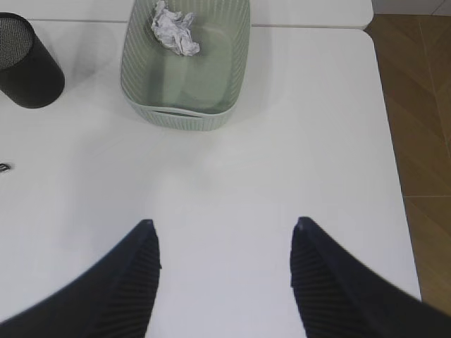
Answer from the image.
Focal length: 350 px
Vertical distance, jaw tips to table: 0.349m
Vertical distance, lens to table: 0.472m
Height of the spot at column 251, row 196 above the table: 0.000m
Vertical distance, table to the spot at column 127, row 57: 0.071m
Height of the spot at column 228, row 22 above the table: 0.022m
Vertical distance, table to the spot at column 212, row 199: 0.000m
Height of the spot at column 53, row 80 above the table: 0.030m
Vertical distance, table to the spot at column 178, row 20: 0.043m
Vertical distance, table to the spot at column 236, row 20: 0.039m
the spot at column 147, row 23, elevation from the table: 0.045m
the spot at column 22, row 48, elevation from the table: 0.036m
